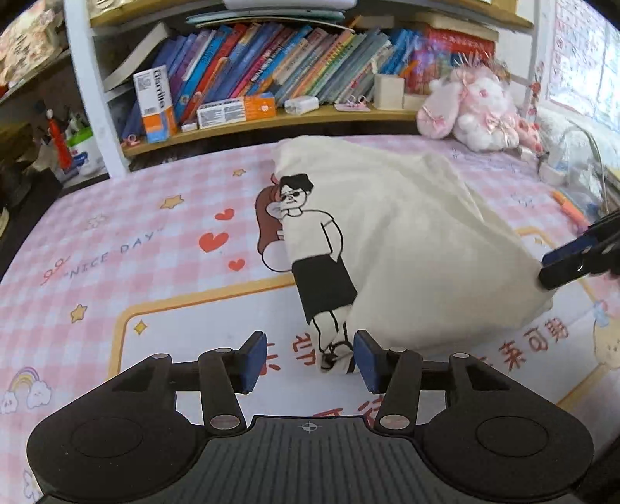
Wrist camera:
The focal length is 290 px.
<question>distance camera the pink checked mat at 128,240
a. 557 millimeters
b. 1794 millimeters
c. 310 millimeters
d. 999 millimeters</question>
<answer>c.</answer>
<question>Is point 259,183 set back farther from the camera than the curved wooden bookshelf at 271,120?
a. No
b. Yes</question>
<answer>a.</answer>
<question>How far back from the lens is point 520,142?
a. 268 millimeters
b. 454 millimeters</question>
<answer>b.</answer>
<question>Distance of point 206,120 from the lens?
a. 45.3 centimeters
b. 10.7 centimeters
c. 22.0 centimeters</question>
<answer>a.</answer>
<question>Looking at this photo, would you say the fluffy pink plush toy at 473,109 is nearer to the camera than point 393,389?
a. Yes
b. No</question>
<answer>b.</answer>
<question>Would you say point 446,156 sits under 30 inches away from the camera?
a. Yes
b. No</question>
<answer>a.</answer>
